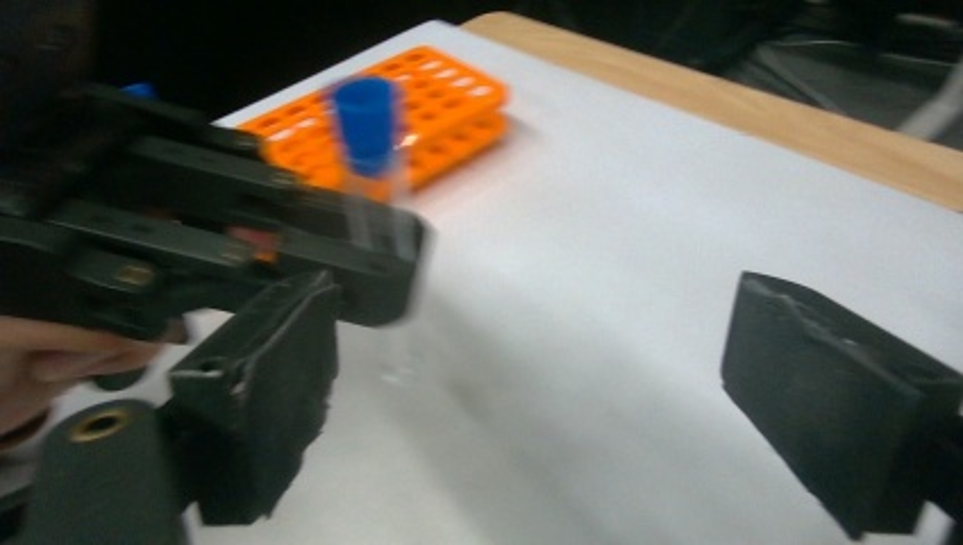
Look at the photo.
Input: How long is the blue cap at (366,96), measured along its longest visible side?
Output: Approximately 0.02 m
Input: distance from camera to the blue cap at (366,96)?
Output: Approximately 0.11 m
Input: How much is the distance from the orange rack at (453,98) to the blue cap at (366,96)?
Output: Approximately 0.28 m
